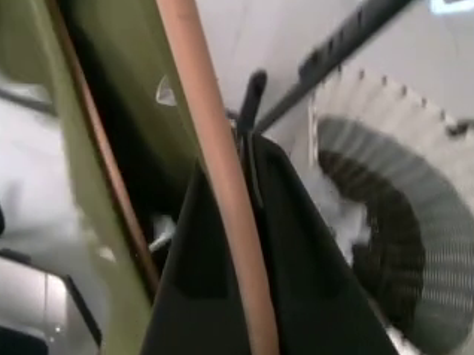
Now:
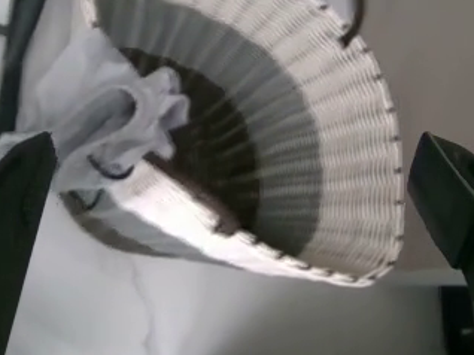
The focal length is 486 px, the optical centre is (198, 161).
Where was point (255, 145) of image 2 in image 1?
[425, 250]
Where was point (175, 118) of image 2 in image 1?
[359, 240]
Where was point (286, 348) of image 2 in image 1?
out of view
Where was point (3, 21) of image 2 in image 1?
[238, 110]
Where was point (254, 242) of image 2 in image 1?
[401, 342]
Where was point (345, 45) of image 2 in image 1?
out of view
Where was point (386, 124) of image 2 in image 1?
out of view
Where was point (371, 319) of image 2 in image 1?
out of view
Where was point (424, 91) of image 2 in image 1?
out of view
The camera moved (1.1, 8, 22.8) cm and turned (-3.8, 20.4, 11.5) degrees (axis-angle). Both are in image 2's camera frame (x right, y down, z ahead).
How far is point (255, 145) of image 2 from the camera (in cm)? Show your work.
Match in image 1: (425, 250)
Lens distortion: small
With the camera's turn undone = (425, 250) rotated by (3.8, -20.4, -11.5) degrees = (246, 184)
Disparity in y = 184 − 145 = 39 px
Pixels from centre = 184 − 161 = 23 px
Depth = (focal length × move down − pixels from centre × move ahead) / disparity = (486 × 8 − 23 × 22.8) / 39 = (3888 − 524.4) / 39 = 3363.6 / 39 = 86.2 cm
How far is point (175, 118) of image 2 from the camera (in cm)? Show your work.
Match in image 1: (359, 240)
Lens distortion: small
With the camera's turn undone = (359, 240) rotated by (3.8, -20.4, -11.5) degrees = (189, 189)
Disparity in y = 189 − 118 = 71 px
Pixels from centre = 189 − 161 = 28 px
Depth = (focal length × move down − pixels from centre × move ahead) / disparity = (486 × 8 − 28 × 22.8) / 71 = (3888 − 638.4) / 71 = 3249.6 / 71 = 45.8 cm
